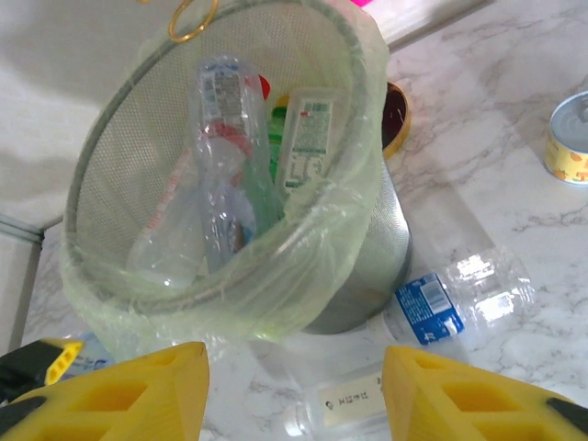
Can you measure the bottle at (476, 296) to the blue-printed label at (427, 307)? Answer in m.
0.072 m
the depth at the bottle at (476, 296)? Answer in m.
0.381 m
What's the blue-printed label at (427, 307)'s width? Answer in m.
0.044 m
Along its longest axis, how long is the bottle at (476, 296)? Answer in m.
0.159 m
